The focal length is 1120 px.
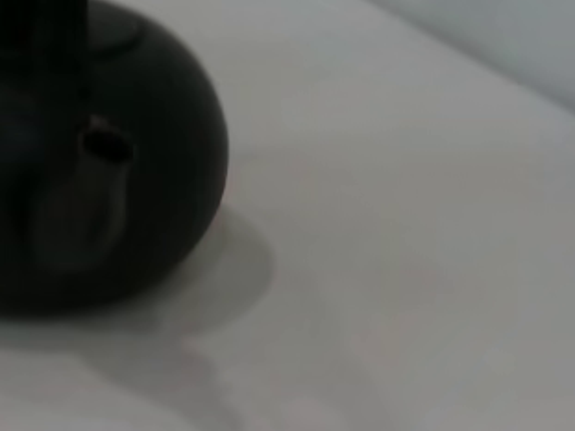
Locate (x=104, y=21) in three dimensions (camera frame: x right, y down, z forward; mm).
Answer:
(-57, -61, 357)

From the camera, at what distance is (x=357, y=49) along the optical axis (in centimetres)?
62.9

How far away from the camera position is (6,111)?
1.053ft

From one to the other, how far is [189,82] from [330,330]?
0.09m

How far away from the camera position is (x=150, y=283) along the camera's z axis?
0.37m

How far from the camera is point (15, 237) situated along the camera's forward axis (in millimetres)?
323

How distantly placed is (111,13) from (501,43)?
30.2cm

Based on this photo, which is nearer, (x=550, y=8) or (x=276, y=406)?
(x=276, y=406)

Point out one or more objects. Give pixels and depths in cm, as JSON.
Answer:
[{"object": "teapot", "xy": [23, 145], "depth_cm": 31.8}]

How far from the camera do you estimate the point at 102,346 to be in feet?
1.14

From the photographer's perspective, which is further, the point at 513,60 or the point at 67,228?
the point at 513,60

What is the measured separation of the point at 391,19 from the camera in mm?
682

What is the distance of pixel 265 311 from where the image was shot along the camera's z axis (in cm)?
37.6

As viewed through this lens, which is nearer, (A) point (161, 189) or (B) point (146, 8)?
(A) point (161, 189)

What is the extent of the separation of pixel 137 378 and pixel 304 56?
312 mm

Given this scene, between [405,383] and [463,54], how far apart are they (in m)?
0.33

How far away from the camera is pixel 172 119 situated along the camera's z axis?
34.7 cm

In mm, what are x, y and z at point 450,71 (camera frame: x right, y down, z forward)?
(88, -77, 610)
